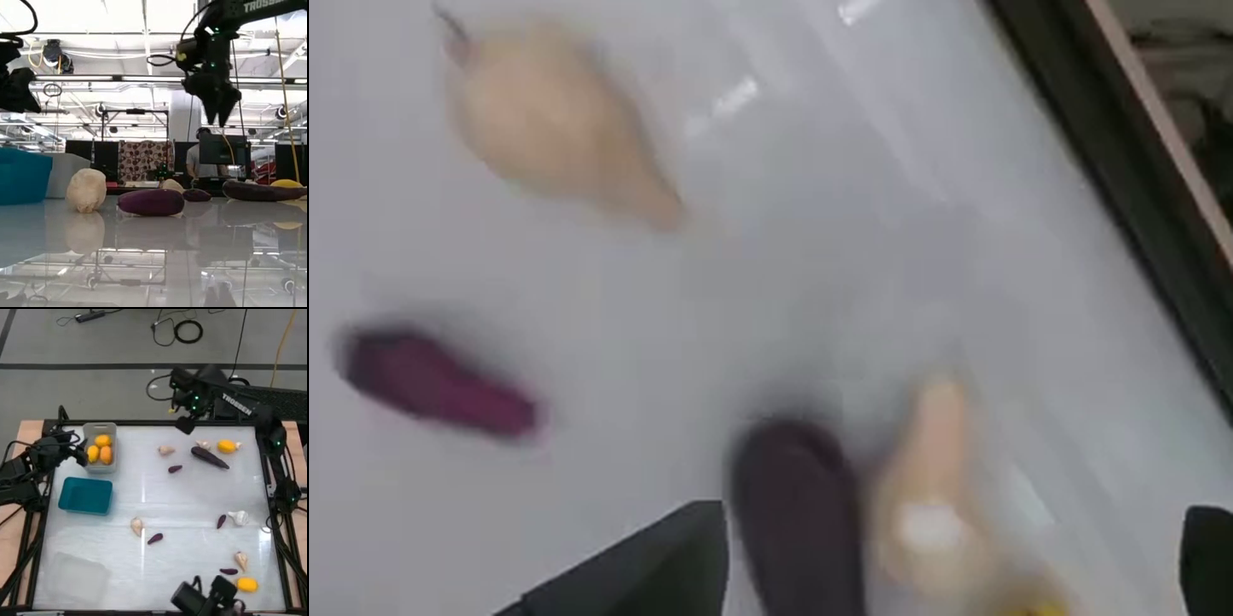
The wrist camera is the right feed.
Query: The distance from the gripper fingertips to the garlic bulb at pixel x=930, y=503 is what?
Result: 15.0 cm.
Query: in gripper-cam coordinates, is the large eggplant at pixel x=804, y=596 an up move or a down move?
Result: Down.
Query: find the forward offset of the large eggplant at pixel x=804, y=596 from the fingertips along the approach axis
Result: 12.6 cm.
